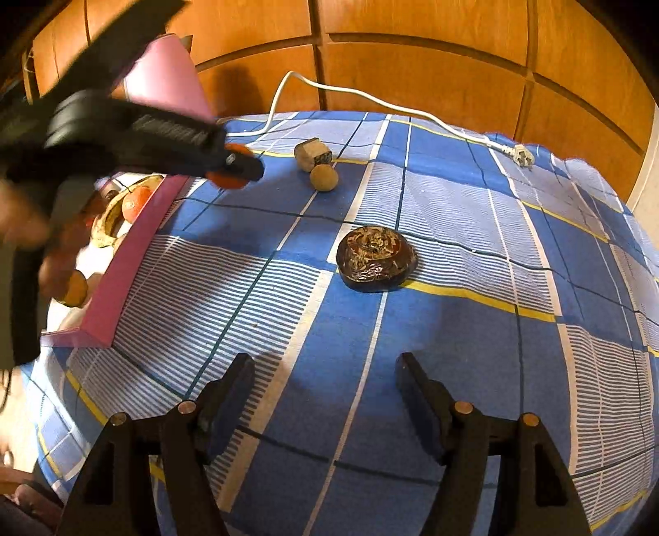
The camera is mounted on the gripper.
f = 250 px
- From this vantage point, how far off is the spot at pixel 305,174?
A) 24.0 cm
B) 48.5 cm
- A)
- distance from camera to the spot at pixel 142,276?
A) 7.8 cm
B) 3.7 cm
C) 1.7 cm
D) 16.5 cm
- D)
- From the camera, how far is the spot at pixel 180,224?
A) 27.8 cm
B) 19.8 cm
C) 14.1 cm
D) 39.1 cm
- B)
- What's the camera's distance to the spot at pixel 347,289?
A) 14.9 cm
B) 9.1 cm
- A)
- The spot at pixel 142,304 farther than the spot at pixel 325,358 by?
- 2.4 cm
- Q: distance between the spot at pixel 325,358 and the spot at pixel 180,224?
A) 17.7 cm
B) 3.7 cm
C) 8.1 cm
- A)
